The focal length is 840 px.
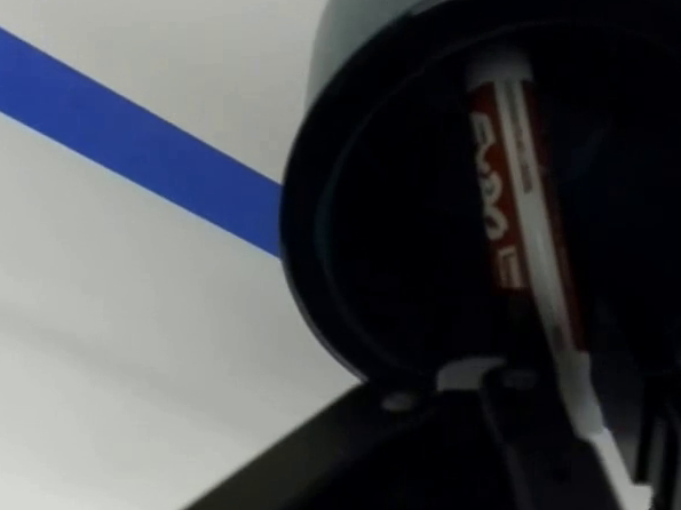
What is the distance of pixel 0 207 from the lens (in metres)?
0.27

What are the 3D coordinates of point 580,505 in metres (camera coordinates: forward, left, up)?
(0.090, -0.026, -0.028)

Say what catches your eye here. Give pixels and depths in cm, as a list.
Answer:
- marker (519, 170): 16.7 cm

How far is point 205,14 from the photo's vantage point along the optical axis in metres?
0.23

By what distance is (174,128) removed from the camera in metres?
0.25

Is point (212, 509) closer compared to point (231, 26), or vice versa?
point (212, 509)

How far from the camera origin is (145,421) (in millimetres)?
312

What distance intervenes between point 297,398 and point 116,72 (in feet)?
0.43

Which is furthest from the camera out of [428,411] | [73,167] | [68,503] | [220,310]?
[68,503]

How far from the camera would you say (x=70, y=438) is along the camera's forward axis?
0.32 m

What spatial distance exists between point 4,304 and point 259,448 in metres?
0.10

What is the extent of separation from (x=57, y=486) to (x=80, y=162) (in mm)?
140

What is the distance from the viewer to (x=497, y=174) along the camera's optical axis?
169mm

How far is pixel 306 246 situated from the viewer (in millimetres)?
157

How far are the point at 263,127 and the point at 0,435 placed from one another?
15.8 centimetres

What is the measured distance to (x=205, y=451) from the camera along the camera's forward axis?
12.59 inches

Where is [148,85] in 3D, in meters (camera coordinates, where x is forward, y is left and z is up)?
(0.245, 0.054, 0.049)
